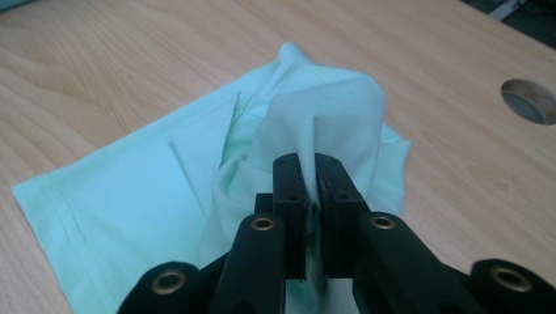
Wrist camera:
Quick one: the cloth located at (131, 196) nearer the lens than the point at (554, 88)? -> Yes
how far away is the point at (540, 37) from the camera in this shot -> 131.9 cm
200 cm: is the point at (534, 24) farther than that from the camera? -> No
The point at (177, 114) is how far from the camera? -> 19.8 cm
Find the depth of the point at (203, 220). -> 16.3 cm
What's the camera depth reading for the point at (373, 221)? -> 7.0 cm
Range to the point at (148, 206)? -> 16.5 cm
